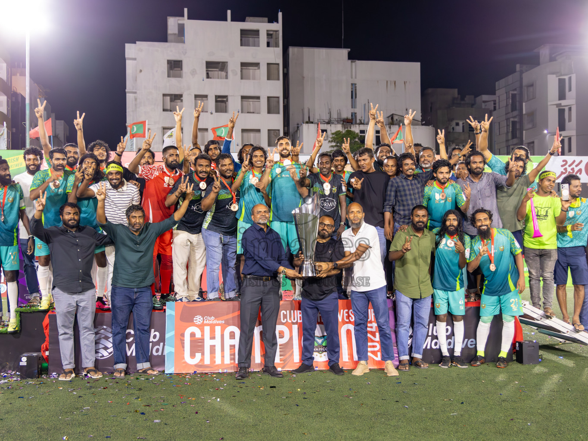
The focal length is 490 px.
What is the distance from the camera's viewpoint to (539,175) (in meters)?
8.34

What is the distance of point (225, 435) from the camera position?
4337 mm

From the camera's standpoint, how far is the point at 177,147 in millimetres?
8142

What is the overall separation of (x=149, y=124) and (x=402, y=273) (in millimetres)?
36452

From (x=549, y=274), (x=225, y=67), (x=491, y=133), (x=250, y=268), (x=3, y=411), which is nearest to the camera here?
(x=3, y=411)

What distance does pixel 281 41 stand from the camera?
41.5 m

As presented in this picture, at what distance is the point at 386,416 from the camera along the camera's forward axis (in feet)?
15.7

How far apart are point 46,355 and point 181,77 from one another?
37.1 metres

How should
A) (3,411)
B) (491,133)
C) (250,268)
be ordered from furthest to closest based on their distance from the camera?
(491,133), (250,268), (3,411)

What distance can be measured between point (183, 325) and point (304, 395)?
81.4 inches

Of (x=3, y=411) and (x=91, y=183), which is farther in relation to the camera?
(x=91, y=183)

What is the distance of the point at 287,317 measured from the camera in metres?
6.84

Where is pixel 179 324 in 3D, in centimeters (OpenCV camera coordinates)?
(-155, 140, 663)

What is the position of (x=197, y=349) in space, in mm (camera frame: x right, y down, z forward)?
(-1299, 1744, 6594)

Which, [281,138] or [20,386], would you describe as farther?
[281,138]

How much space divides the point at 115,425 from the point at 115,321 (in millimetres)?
1901

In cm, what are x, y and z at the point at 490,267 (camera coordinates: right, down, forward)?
(270, 65, 663)

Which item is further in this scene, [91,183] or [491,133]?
[491,133]

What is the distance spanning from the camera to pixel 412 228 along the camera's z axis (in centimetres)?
670

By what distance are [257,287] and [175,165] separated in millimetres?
2635

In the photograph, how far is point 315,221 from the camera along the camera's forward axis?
6.31 m

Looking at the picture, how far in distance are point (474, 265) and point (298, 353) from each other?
2712 millimetres

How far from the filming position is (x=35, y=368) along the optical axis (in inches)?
242
